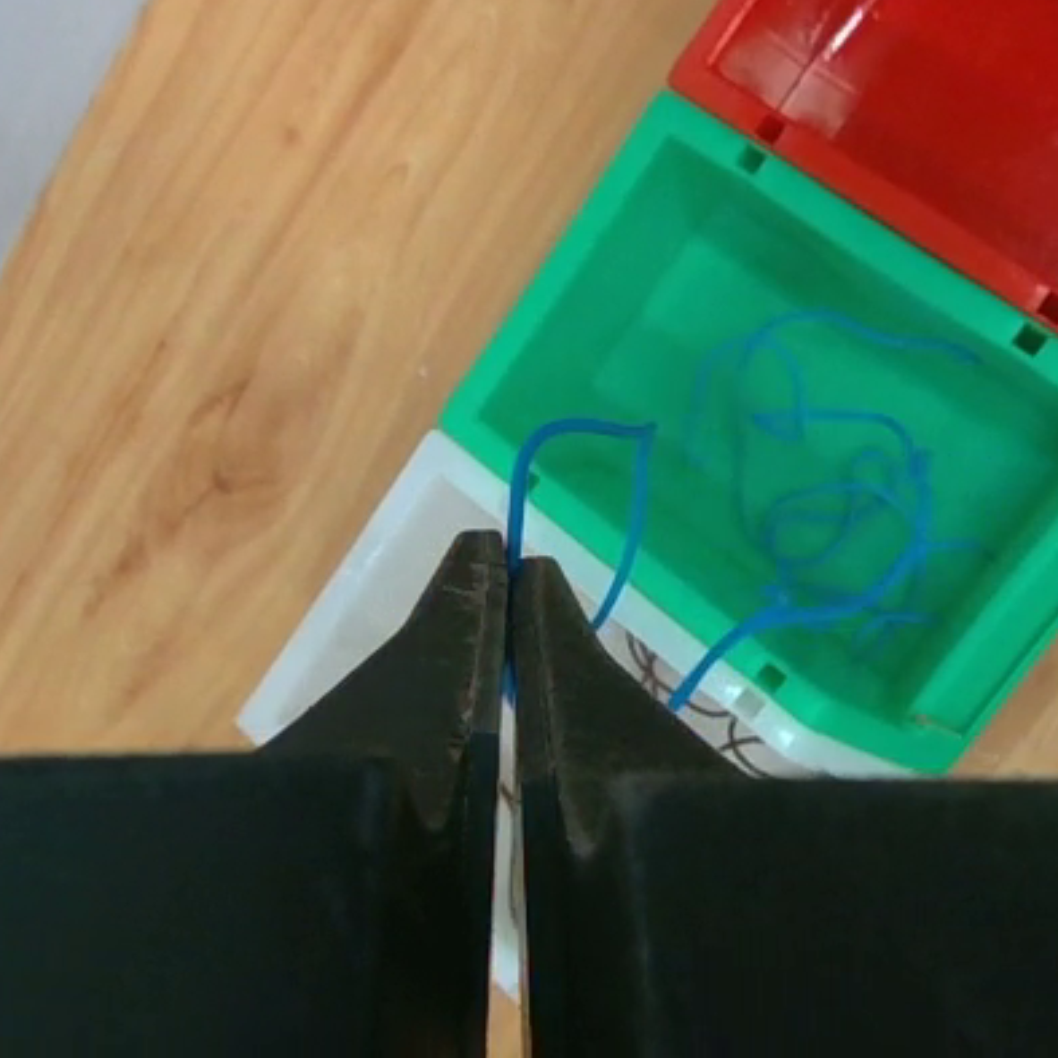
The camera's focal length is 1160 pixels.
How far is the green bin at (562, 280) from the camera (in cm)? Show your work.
Actual size ≈ 12.0 cm
Edge pixels: (689, 629), (938, 263)
Size in the image = √((938 − 689)² + (629 − 263)²) = 443 px
Distance = focal length × actual size ÷ size in the image = 1160 × 12.0 ÷ 443 = 31.4 cm
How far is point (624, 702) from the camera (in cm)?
9.3
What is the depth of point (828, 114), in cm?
38.8
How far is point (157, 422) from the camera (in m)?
0.488
